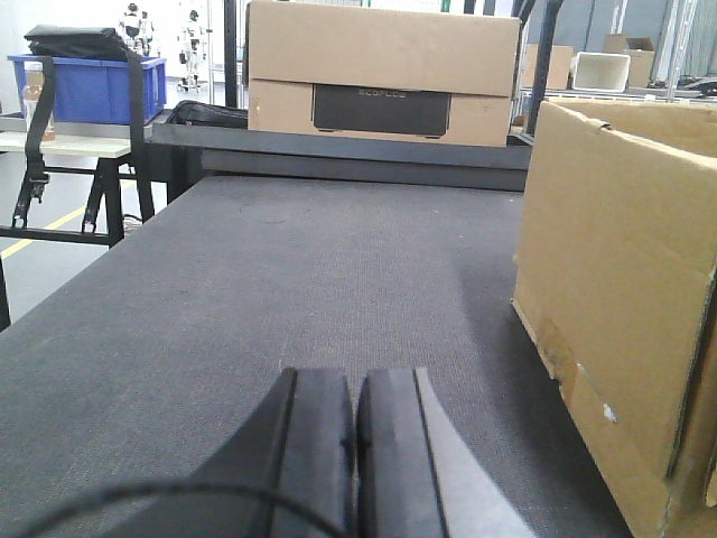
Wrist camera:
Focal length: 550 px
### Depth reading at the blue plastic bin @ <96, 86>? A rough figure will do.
130 cm

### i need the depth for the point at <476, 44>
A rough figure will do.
98 cm

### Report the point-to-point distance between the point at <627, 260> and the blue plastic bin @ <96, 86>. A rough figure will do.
129 cm

